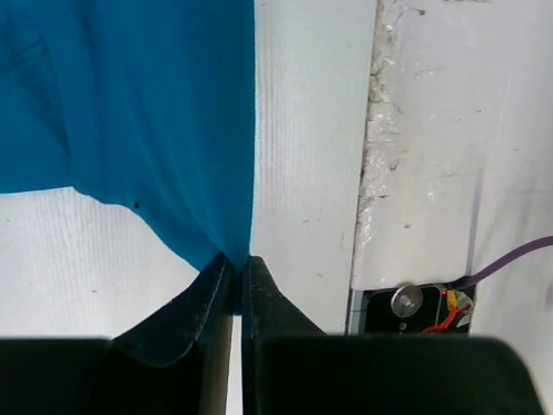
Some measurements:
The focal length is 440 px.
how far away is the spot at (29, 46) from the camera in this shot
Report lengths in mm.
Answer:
233 millimetres
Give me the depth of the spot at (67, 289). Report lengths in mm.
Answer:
286 millimetres
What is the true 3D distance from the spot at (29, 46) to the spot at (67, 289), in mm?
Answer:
154 millimetres
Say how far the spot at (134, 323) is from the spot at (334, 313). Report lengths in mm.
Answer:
157 millimetres
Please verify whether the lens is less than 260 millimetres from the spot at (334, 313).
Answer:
no
